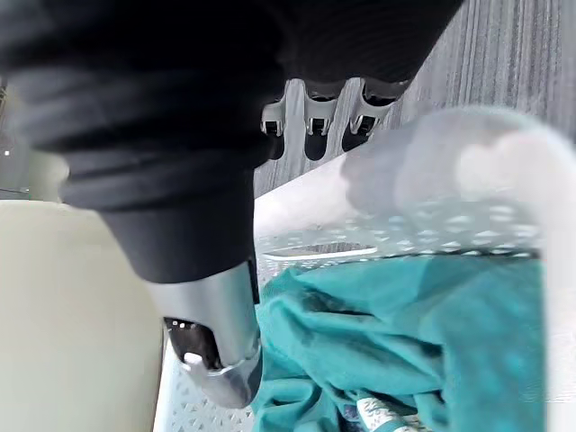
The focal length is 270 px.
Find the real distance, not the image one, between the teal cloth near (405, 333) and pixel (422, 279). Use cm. 2.8
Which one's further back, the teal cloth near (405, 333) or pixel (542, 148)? teal cloth near (405, 333)
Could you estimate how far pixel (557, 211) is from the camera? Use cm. 6.8
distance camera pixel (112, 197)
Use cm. 4.8
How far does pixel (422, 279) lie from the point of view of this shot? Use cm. 13.7
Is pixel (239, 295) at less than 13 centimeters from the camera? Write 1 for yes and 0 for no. 1
